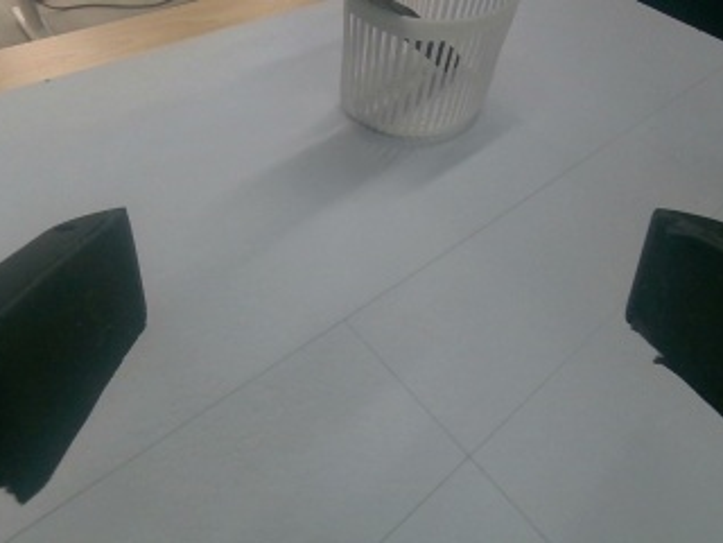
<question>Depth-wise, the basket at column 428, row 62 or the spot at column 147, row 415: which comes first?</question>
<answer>That's the spot at column 147, row 415.</answer>
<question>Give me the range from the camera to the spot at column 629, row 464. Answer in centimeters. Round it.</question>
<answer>Looks like 24 centimeters.</answer>
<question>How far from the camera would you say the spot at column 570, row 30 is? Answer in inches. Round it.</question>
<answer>Depth: 20 inches.</answer>
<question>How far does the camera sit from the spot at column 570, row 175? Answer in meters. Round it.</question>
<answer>About 0.36 meters from the camera.</answer>
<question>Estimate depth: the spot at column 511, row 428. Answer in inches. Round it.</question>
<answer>Estimated at 9 inches.</answer>
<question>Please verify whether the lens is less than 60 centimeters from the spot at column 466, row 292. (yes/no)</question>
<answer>yes</answer>
